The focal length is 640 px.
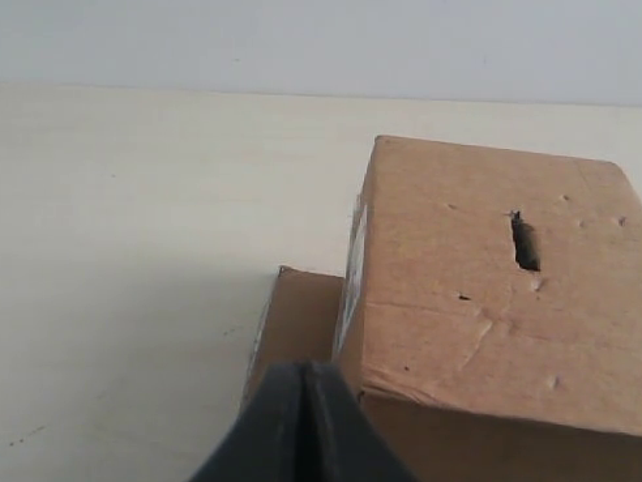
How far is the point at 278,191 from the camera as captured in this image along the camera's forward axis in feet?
1.683

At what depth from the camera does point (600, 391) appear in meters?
0.219

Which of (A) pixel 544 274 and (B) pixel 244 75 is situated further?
(B) pixel 244 75

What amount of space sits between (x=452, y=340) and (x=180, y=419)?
0.160 meters

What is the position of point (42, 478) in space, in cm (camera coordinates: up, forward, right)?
(-10.9, 29.4, -12.8)

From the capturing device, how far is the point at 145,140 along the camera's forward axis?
567mm

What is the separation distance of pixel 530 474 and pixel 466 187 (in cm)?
14.9

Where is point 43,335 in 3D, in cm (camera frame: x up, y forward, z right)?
(-5.4, 36.7, -16.0)

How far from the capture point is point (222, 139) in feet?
1.904

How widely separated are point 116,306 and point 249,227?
0.118 meters

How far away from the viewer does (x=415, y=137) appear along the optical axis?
2.009 feet

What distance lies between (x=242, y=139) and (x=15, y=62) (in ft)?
0.818

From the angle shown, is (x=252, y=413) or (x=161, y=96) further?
(x=161, y=96)

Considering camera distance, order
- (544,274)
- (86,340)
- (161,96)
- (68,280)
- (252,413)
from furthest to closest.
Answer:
(161,96), (68,280), (86,340), (544,274), (252,413)

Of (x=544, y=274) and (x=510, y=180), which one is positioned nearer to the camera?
(x=544, y=274)

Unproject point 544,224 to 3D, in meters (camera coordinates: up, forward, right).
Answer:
(0.008, 0.301, 0.103)

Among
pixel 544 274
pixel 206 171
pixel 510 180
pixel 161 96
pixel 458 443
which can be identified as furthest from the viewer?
pixel 161 96

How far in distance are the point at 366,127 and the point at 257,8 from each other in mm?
153

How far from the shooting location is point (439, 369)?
0.221 metres

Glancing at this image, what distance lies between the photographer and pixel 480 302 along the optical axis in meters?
0.253

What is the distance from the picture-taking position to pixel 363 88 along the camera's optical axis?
2.211 ft

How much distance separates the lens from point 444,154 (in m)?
0.351

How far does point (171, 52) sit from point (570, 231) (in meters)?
0.465
